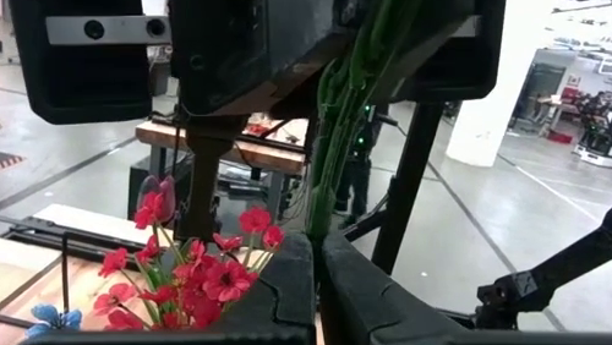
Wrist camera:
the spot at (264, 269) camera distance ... 8.0 centimetres
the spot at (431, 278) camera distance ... 264.5 centimetres
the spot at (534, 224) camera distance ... 398.4 centimetres
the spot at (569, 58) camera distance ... 524.2 centimetres
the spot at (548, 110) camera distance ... 545.1 centimetres
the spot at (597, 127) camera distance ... 527.8 centimetres
